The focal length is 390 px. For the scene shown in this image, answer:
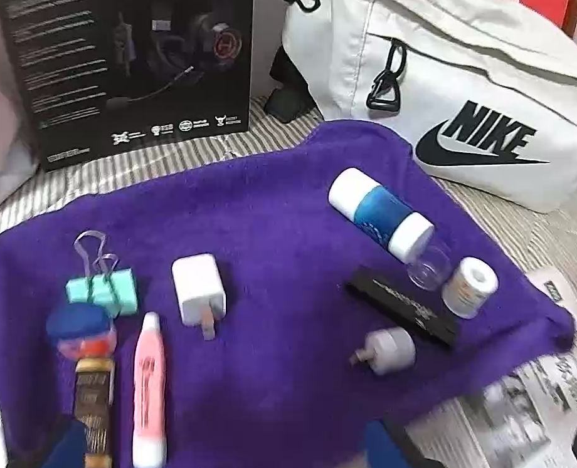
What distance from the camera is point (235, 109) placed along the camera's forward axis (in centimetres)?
36.9

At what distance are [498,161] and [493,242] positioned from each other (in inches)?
4.73

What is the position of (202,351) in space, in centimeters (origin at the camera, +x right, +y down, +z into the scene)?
(-4.8, 6.6, 20.6)

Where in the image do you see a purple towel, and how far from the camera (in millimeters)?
(271, 381), 199 millimeters

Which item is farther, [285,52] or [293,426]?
[285,52]

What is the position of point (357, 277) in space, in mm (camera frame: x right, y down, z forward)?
(45, 27, 247)

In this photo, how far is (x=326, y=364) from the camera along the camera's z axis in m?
0.211

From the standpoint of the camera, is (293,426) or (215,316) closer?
(293,426)

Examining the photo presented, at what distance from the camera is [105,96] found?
30.1cm

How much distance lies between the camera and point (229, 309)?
22.9cm

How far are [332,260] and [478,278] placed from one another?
0.345 feet

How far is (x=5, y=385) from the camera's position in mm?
144

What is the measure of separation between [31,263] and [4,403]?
0.107m

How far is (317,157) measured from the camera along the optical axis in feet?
1.019

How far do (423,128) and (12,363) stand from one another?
359 mm

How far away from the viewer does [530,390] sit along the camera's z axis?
0.219 metres

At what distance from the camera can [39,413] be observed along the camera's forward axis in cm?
15.2

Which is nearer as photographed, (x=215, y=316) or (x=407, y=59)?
(x=215, y=316)
